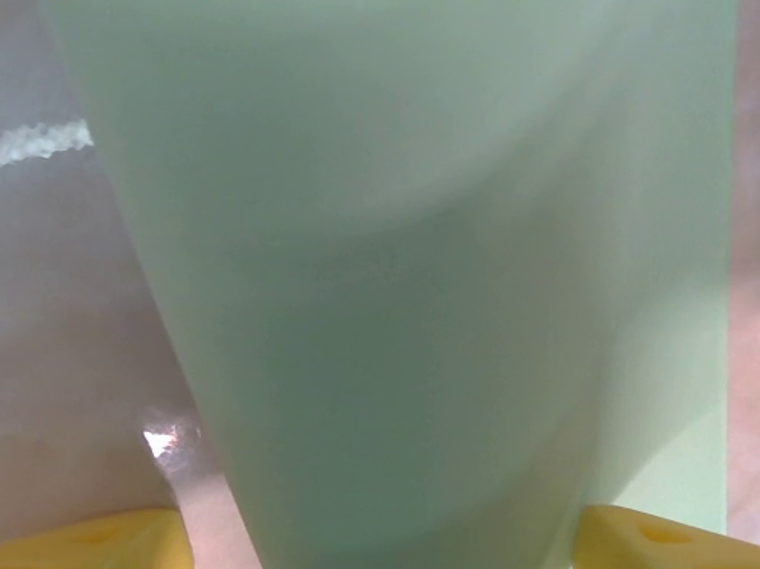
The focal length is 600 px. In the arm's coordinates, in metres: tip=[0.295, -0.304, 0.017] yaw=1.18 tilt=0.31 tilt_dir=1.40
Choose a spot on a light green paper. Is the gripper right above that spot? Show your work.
Light green paper: at (422, 177)
Going straight down, the gripper lands at: (376, 525)
Offset right in the image ~ 0.007 m
Offset up in the image ~ 0.054 m
Image right, in the arm's axes = (cos(yaw), sin(yaw)) = (cos(1.18), sin(1.18)) = (0.381, 0.925)
Image up, in the arm's axes = (-sin(yaw), cos(yaw)) = (-0.925, 0.381)
Move = offset right * image right + offset up * image up = 0.007 * (0.381, 0.925) + 0.054 * (-0.925, 0.381) = (-0.047, 0.027) m
New position = tip + move = (0.295, -0.304) + (-0.047, 0.027) = (0.248, -0.277) m
Length of the move = sqrt((-0.047)**2 + 0.027**2) = 0.054 m
Lined up (within 0.02 m)? 0.054 >= 0.02, so no
